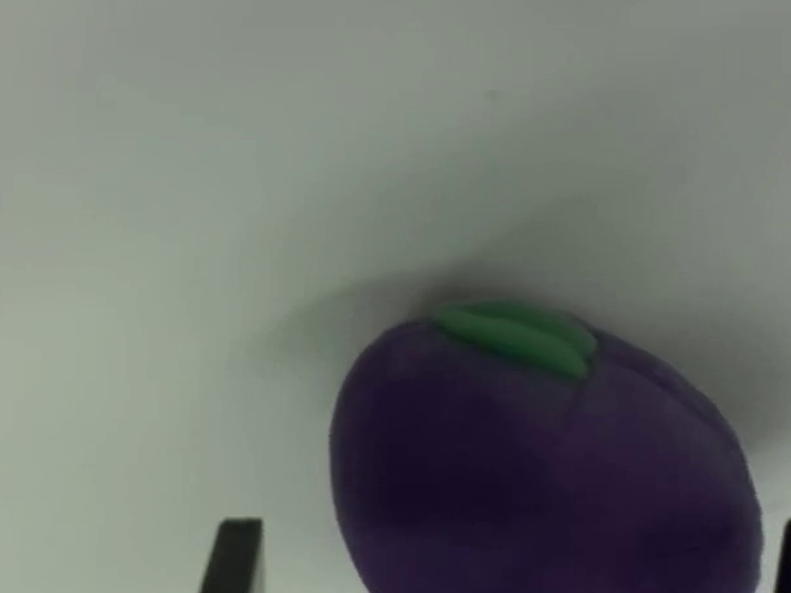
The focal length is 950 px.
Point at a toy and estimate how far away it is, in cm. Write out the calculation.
Position in the image: (546, 509)
Opposite edges: (336, 507), (750, 477)
Size in pixels = √((750 - 336)² + (507 - 477)²) = 415 px
Actual size ≈ 7.3 cm
Distance = focal length × actual size / size in pixels = 950 × 7.3 / 415 = 16.7 cm
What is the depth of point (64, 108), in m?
0.203
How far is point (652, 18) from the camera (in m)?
0.180
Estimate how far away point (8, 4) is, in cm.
19.7
